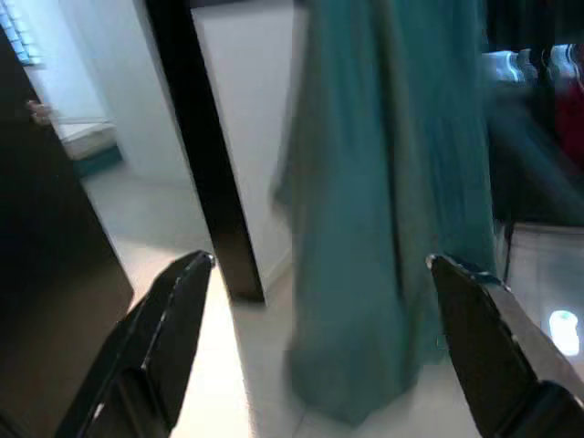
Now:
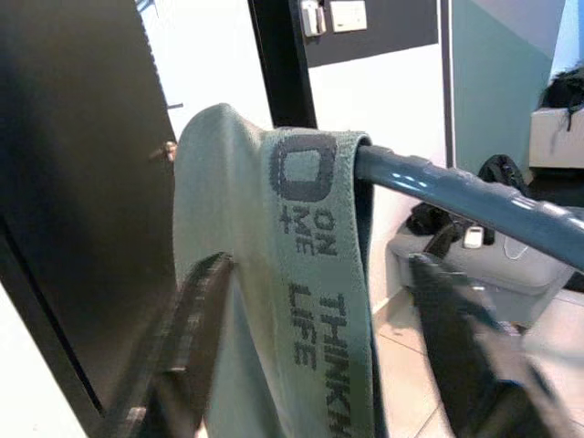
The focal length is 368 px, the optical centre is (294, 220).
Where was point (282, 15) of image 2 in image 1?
out of view
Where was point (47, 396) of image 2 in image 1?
out of view
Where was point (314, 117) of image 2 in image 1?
[205, 66]
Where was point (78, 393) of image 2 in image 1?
out of view
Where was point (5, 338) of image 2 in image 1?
out of view
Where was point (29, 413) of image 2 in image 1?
out of view
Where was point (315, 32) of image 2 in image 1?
out of view
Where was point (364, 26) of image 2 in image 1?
out of view
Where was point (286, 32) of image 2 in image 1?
out of view
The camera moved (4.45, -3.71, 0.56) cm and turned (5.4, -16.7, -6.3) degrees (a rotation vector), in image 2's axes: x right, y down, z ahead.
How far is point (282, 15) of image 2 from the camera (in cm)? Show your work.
In image 1: out of view, so can't triangulate
Estimated depth ≈ 99.6 cm
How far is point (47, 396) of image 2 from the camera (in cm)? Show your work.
In image 1: out of view, so can't triangulate
Estimated depth ≈ 74.2 cm
